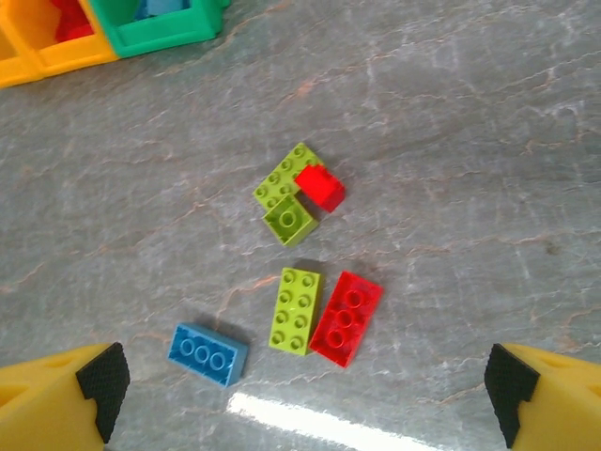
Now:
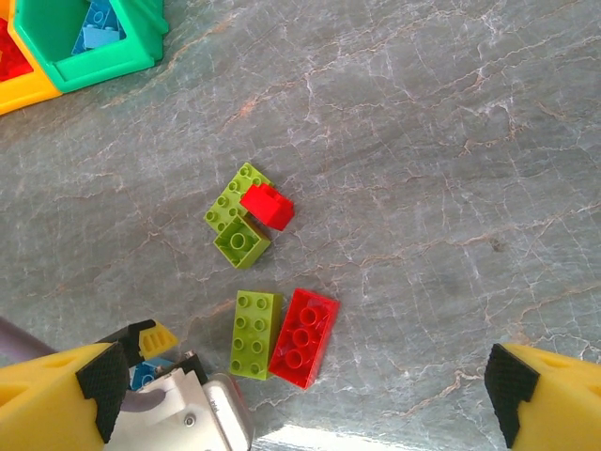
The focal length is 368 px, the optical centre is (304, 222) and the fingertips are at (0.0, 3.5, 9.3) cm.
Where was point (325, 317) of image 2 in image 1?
[369, 301]
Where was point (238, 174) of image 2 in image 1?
[291, 153]
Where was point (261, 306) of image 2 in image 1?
[306, 284]
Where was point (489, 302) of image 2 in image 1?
[537, 302]
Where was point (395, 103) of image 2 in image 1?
[458, 97]
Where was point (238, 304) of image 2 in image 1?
[283, 281]
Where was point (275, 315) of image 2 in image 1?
[318, 294]
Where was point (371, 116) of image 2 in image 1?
[432, 107]
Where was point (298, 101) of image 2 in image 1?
[357, 86]
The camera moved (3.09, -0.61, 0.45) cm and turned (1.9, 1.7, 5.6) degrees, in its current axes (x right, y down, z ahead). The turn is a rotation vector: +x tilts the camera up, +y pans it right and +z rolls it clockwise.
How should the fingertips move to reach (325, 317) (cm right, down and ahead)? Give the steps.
Match in image 1: (369, 301)
Lens distortion: small
With the camera's turn undone = (369, 301) rotated by (-1.9, -1.7, -5.6) degrees = (366, 307)
Shift in x = 366 - 325 = 41 px
Pixels from centre = 366 - 304 = 62 px
Depth = (focal length * move right - pixels from centre * move ahead) / shift = (368 * 3.09 - 62 * 0.45) / 41 = (1137.12 - 27.9) / 41 = 1109.22 / 41 = 27.1 cm
Right of the camera = (x - centre x) * depth / focal length = (325 - 304) * 27.1 / 368 = 1.5 cm
Down from the camera = (y - centre y) * depth / focal length = (317 - 222) * 27.1 / 368 = 7.0 cm
From the fingertips = (right, down, depth) - fingertips = (1.5, 7.0, 27.1) - (0.0, 3.5, 9.3) = (1.5, 3.5, 17.8) cm
Between the fingers? no
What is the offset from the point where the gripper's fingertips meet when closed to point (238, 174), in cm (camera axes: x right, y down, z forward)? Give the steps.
Match in image 1: (291, 153)
Lens distortion: small
With the camera's turn undone = (291, 153) rotated by (-1.9, -1.7, -5.6) degrees = (274, 168)
Shift in x = 274 - 238 = 36 px
Pixels from centre = 274 - 304 = -30 px
Depth = (focal length * move right - pixels from centre * move ahead) / shift = (368 * 3.09 - (-30) * 0.45) / 36 = (1137.12 - (-13.5)) / 36 = 1150.62 / 36 = 32.0 cm
Right of the camera = (x - centre x) * depth / focal length = (238 - 304) * 32.0 / 368 = -5.7 cm
Down from the camera = (y - centre y) * depth / focal length = (174 - 222) * 32.0 / 368 = -4.2 cm
From the fingertips = (right, down, depth) - fingertips = (-5.7, -4.2, 32.0) - (0.0, 3.5, 9.3) = (-5.7, -7.7, 22.7) cm
Between the fingers? no
